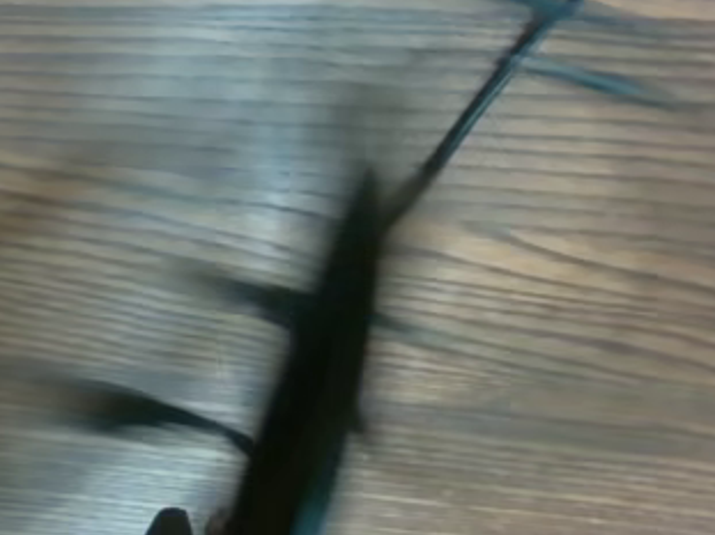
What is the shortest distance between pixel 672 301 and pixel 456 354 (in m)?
0.097

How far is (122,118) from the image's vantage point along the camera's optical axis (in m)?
0.256

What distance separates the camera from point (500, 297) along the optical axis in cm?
31.2

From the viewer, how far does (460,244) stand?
304mm

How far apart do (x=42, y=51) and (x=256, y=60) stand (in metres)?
0.075

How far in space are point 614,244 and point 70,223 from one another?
216 millimetres

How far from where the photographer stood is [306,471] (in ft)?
0.968

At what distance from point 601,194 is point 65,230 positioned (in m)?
0.210

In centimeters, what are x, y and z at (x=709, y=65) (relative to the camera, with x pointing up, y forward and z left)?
(8.0, 32.8, -13.7)

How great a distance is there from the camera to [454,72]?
29.4 cm

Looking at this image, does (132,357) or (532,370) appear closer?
(132,357)

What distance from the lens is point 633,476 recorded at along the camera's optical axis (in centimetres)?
34.4

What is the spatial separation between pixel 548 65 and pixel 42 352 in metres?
0.220

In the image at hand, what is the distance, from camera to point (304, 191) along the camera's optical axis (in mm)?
281

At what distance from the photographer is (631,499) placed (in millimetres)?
345

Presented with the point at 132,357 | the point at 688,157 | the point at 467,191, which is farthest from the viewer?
the point at 688,157

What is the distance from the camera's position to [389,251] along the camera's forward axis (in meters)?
0.295

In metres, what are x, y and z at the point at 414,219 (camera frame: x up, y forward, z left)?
(0.018, 0.296, -0.020)

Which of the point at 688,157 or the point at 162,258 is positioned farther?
the point at 688,157

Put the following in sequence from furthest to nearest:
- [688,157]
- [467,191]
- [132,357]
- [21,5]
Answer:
[688,157], [467,191], [132,357], [21,5]

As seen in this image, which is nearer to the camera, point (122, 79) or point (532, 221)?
point (122, 79)

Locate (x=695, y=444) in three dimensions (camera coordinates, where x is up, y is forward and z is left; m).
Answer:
(-0.077, 0.352, -0.143)

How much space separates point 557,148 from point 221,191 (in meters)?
0.134
